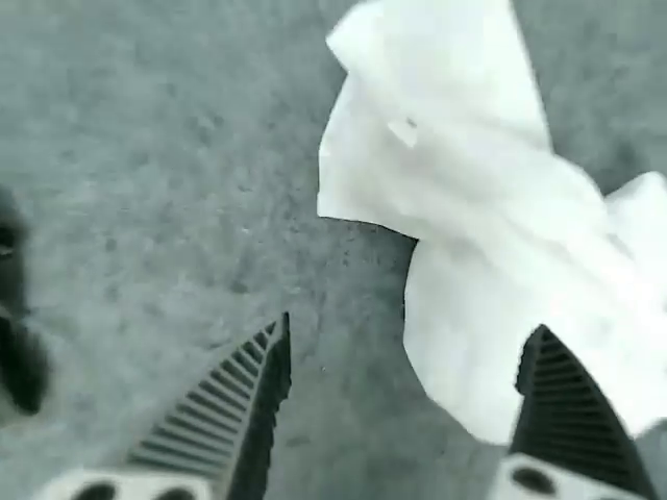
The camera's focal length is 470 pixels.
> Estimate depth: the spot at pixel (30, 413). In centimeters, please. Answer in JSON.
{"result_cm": 21.4}
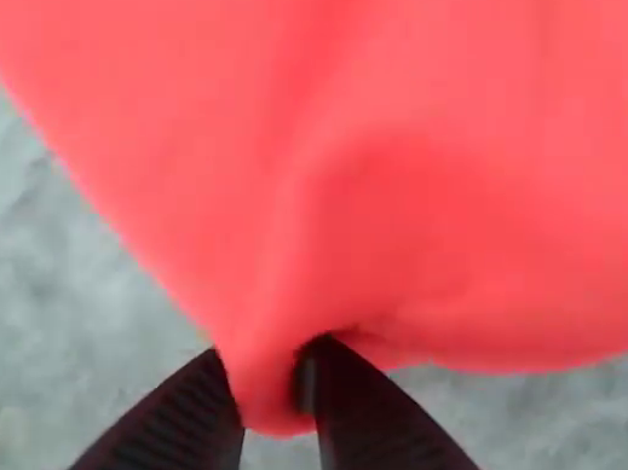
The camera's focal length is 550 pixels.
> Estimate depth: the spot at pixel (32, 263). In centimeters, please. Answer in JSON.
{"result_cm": 14.6}
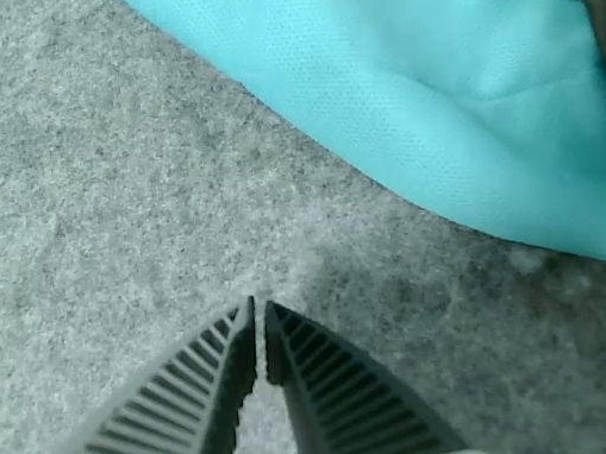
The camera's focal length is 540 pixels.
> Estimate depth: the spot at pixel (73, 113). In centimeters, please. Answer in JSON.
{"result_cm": 17.4}
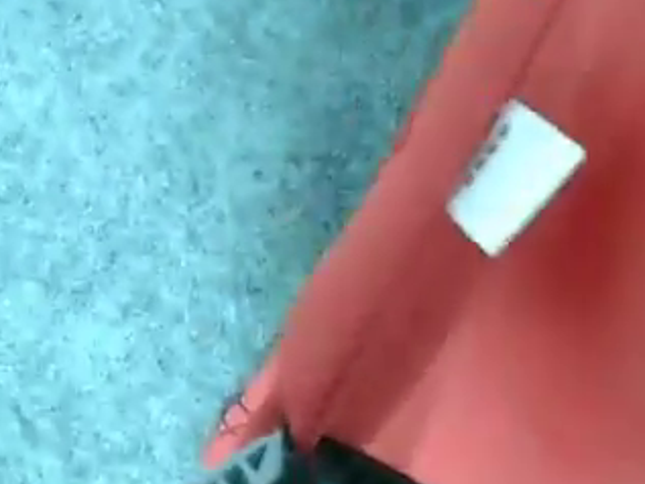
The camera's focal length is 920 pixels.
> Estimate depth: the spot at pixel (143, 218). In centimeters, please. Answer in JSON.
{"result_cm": 20.6}
